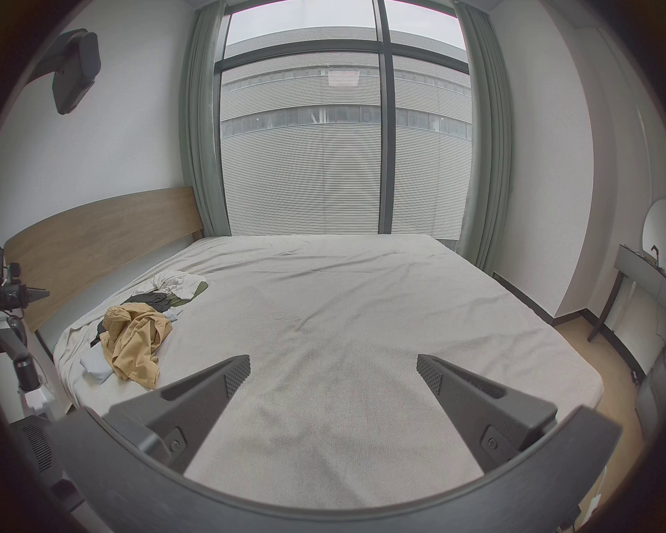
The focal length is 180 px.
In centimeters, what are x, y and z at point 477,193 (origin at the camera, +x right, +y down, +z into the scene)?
(115.2, -58.5, 112.3)

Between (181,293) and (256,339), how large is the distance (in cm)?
43.4

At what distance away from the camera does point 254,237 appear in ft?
4.40

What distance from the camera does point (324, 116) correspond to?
1.17 metres

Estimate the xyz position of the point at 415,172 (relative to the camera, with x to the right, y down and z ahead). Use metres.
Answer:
(0.653, -0.746, 1.249)

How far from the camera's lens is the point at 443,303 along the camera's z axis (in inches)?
21.12

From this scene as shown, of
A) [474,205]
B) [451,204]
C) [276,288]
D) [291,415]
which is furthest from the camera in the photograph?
[451,204]

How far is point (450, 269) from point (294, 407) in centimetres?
84.8

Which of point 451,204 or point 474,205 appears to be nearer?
point 474,205

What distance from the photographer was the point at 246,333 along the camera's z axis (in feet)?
1.46

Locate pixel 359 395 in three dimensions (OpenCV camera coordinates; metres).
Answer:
(0.050, 0.239, 0.289)

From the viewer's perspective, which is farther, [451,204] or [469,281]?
[451,204]

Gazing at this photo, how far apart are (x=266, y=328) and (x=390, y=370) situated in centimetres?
33.3

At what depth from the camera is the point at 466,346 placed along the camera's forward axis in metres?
0.36

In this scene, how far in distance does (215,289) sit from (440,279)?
92.2 cm

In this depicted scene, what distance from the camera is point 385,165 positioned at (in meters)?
1.23

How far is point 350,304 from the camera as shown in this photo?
557 mm

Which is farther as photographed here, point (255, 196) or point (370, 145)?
point (255, 196)

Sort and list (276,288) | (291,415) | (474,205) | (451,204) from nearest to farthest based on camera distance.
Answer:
1. (291,415)
2. (276,288)
3. (474,205)
4. (451,204)

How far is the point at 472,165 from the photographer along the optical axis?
3.555ft

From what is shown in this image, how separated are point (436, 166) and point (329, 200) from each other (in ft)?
3.06

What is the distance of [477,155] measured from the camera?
101.7cm

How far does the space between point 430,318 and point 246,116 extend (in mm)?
1874
